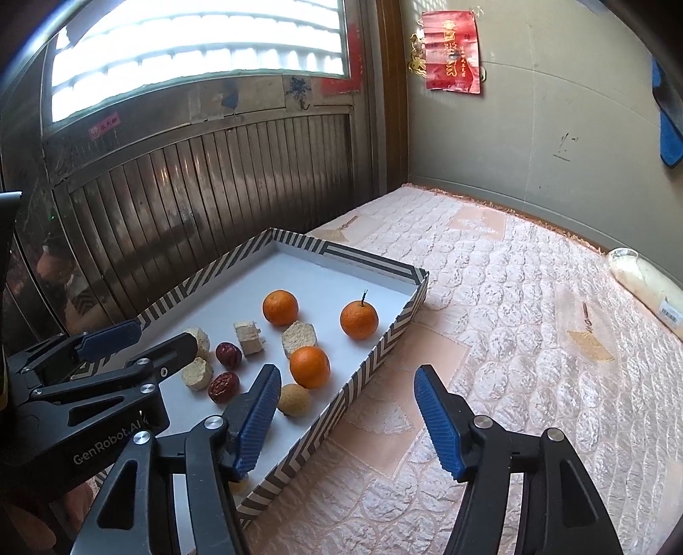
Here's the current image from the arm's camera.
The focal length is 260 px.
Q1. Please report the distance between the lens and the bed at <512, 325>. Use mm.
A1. ~227 millimeters

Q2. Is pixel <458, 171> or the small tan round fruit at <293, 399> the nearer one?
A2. the small tan round fruit at <293, 399>

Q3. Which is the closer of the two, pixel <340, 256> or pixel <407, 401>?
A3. pixel <407, 401>

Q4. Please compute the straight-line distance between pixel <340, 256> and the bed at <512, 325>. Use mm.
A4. ~204 millimeters

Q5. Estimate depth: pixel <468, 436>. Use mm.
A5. ~67 millimeters

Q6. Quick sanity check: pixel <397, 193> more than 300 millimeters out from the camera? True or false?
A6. true

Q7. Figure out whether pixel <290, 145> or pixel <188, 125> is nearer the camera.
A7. pixel <188, 125>

